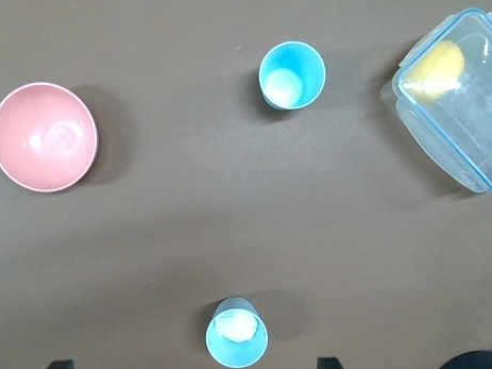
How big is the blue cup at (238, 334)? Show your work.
Real size: about 8.3 cm
Opposite edges: (223, 365), (252, 306)
Size in the image = sqrt((252 - 223)^2 + (365 - 306)^2) = 66 px
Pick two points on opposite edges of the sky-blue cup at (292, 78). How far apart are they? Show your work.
Real size: about 8.5 cm
Opposite edges: (292, 42), (292, 108)
Size in the image = 108 - 42 = 66 px
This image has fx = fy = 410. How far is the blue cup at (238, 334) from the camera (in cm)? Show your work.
Depth = focal length * real size / size in the image = 410 * 8.3 / 66 = 51.6 cm
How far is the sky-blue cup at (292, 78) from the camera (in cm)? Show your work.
Depth = focal length * real size / size in the image = 410 * 8.5 / 66 = 52.8 cm
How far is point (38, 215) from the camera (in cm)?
57.9
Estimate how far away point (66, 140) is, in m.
0.56
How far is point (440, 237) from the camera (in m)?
0.57
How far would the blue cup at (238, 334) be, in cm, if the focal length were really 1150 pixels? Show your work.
Depth = focal length * real size / size in the image = 1150 * 8.3 / 66 = 144.6 cm
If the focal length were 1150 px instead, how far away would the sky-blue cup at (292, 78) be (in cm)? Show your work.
Depth = focal length * real size / size in the image = 1150 * 8.5 / 66 = 148.1 cm
